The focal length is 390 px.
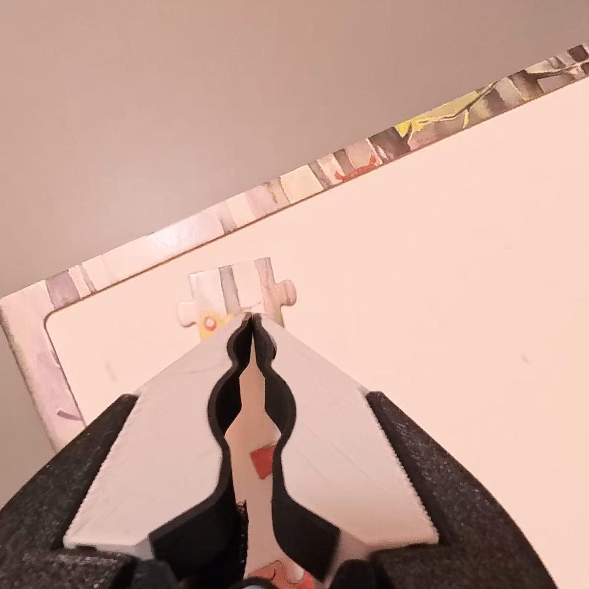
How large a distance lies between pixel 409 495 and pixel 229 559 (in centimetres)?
10.2

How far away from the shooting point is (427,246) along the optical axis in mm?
171

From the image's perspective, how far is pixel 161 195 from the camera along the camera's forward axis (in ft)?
0.545

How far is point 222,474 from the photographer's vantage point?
2.72 inches

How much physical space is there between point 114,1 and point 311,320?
0.530 ft

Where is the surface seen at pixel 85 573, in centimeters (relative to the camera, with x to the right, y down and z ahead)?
(-3.2, 4.2, 5.0)

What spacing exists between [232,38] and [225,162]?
55 millimetres

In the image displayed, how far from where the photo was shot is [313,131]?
178 mm

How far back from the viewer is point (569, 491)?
152 millimetres

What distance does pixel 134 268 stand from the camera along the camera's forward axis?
158mm

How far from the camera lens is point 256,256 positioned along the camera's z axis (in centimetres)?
16.3

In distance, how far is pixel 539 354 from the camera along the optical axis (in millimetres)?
164

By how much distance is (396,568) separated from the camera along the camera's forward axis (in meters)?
0.056

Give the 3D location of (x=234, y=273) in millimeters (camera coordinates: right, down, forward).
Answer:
(-25, -7, 161)

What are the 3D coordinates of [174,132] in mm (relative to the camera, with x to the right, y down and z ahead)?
(-52, -66, 173)
